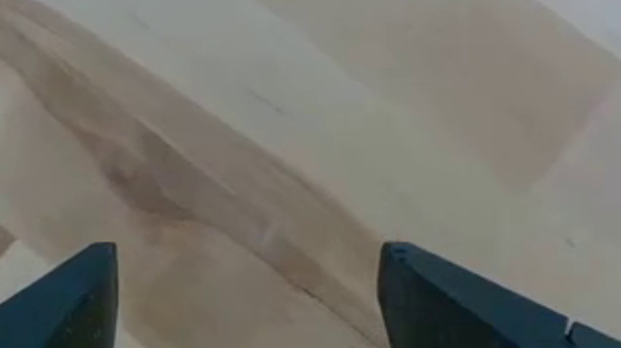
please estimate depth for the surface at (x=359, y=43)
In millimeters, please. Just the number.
175
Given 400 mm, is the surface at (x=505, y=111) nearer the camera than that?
Yes.
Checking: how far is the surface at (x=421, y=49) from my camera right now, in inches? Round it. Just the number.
7
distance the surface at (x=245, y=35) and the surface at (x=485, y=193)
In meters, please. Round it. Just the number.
0.07
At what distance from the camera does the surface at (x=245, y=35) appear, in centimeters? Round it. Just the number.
17
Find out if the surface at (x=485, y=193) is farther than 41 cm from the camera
No.
